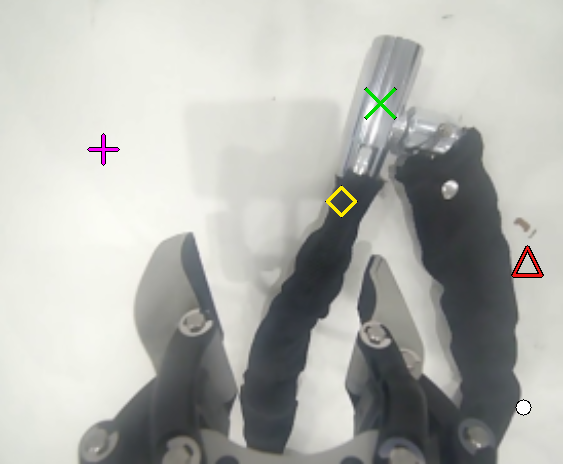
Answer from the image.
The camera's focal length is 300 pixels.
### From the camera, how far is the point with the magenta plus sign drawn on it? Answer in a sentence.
The depth is 149mm.

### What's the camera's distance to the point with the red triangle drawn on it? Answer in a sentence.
The point with the red triangle drawn on it sits about 133mm away.

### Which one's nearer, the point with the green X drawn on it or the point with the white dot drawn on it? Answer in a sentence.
The point with the green X drawn on it is closer to the camera.

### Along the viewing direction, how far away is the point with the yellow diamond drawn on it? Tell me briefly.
Roughly 117mm from the viewpoint.

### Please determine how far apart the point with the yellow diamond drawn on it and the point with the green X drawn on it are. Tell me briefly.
roughly 37mm

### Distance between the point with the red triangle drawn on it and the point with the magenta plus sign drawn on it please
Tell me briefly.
211mm or so.

